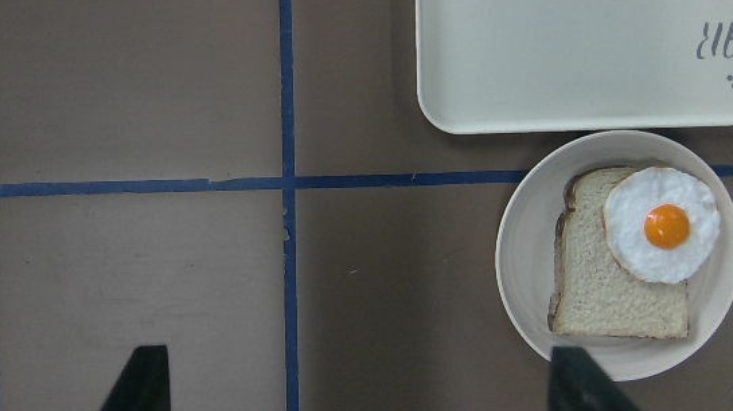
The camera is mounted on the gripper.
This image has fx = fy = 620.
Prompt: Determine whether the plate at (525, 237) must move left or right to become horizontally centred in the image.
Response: left

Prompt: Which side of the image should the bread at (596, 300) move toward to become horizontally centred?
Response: left

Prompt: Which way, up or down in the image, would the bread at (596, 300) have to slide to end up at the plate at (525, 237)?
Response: up

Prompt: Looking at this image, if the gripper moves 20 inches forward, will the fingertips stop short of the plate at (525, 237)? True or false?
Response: false

